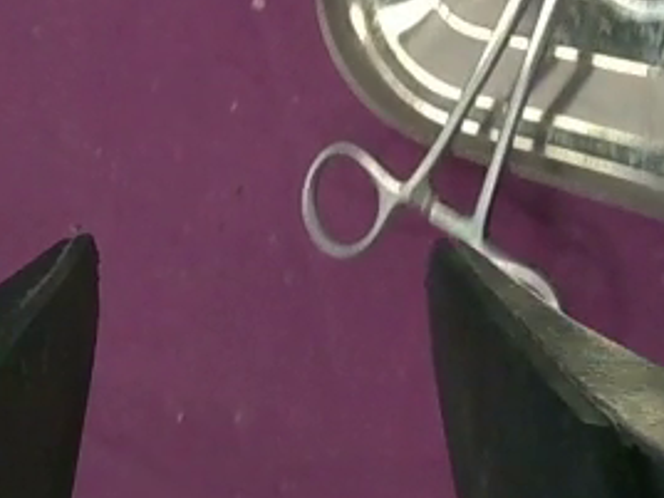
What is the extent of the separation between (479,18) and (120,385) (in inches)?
8.79

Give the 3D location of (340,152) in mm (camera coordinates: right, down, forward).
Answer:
(2, -25, 245)

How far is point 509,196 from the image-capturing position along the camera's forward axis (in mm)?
219

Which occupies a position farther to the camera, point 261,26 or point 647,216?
point 261,26

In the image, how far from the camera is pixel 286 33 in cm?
24.4

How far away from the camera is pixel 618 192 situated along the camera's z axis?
200 mm

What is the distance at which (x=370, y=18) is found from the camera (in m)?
0.22

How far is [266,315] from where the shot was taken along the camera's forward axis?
29.4 centimetres

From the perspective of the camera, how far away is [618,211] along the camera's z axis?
20.4cm

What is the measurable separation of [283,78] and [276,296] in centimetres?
6.8

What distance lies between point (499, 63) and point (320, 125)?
0.06 meters

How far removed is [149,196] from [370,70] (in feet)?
0.36

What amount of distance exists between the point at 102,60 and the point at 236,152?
0.06 meters

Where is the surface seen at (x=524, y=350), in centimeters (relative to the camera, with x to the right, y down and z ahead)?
(1.9, 1.0, 10.0)

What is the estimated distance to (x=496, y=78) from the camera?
0.21 m

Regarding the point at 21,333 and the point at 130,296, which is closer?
the point at 21,333

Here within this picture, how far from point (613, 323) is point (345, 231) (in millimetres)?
74

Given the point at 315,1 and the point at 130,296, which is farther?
the point at 130,296

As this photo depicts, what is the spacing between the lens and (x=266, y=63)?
9.95 inches

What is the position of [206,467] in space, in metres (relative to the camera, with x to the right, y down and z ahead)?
(-0.044, 0.076, 0.349)

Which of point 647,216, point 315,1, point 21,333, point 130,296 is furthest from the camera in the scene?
point 130,296

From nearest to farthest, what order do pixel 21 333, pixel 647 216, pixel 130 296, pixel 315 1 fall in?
pixel 21 333, pixel 647 216, pixel 315 1, pixel 130 296

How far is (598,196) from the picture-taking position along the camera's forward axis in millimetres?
203
